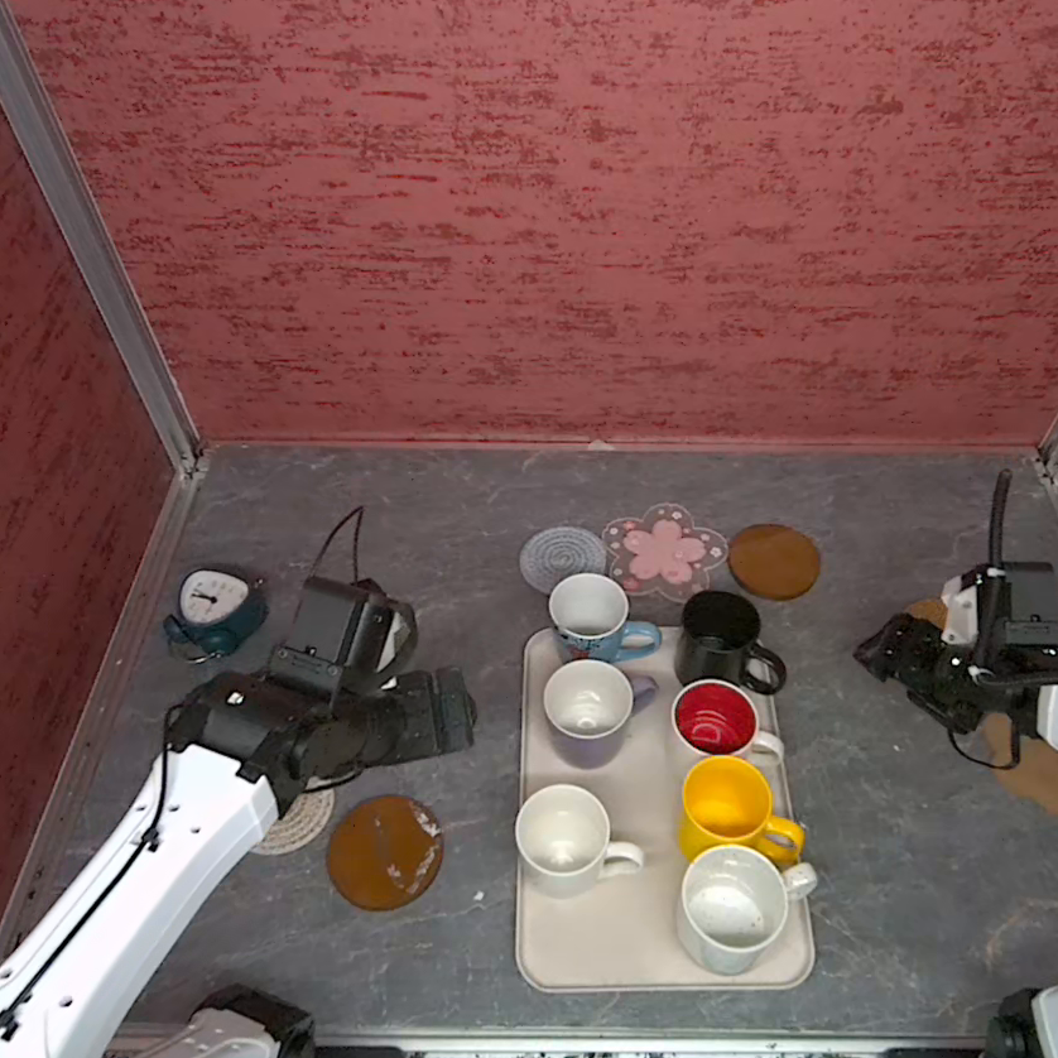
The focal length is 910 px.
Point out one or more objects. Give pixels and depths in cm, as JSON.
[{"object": "brown wooden coaster", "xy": [775, 562], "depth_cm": 111.7}, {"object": "dark glossy brown coaster", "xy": [385, 852], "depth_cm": 88.8}, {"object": "grey round coaster", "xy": [549, 556], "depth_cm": 111.9}, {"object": "blue floral mug", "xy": [587, 609], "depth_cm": 100.2}, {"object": "lavender mug", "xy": [588, 705], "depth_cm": 97.0}, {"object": "pink flower coaster", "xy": [668, 553], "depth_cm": 112.7}]
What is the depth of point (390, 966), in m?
0.830
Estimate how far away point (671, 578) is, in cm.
110.6
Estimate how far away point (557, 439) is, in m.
1.264
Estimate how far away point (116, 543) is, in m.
1.120
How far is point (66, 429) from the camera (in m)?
1.003
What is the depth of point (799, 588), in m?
1.094
